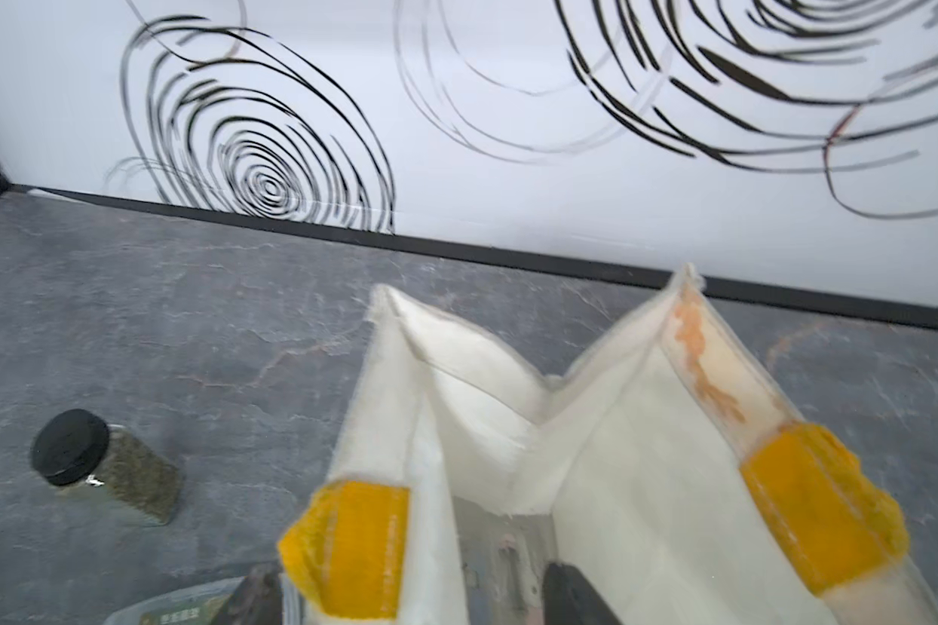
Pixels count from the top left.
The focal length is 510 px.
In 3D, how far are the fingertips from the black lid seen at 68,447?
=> 30.2 cm
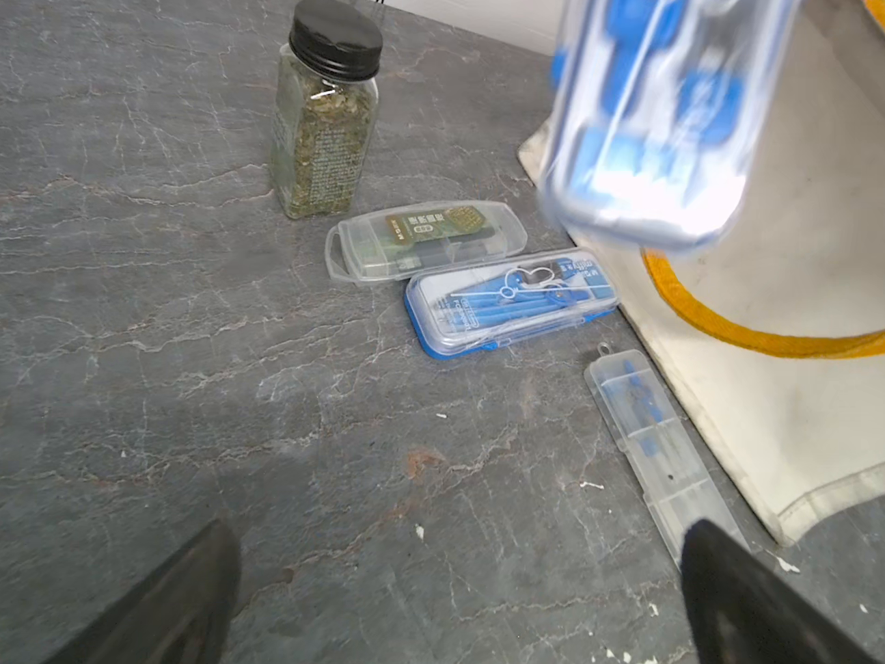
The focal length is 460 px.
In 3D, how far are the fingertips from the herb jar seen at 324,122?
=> 19.2 cm
